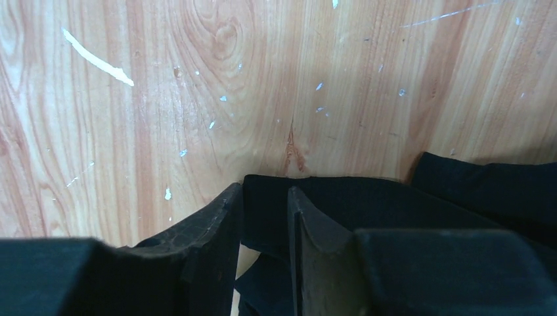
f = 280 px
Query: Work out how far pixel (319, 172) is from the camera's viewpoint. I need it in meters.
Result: 0.150 meters
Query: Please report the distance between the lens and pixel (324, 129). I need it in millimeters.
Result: 141 millimeters
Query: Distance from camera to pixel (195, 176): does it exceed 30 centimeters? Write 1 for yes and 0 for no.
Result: 0
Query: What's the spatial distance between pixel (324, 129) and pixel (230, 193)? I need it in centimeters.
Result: 5.6 centimeters
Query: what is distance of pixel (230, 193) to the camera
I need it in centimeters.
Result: 13.2 centimeters
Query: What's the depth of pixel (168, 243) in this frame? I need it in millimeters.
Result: 75 millimeters
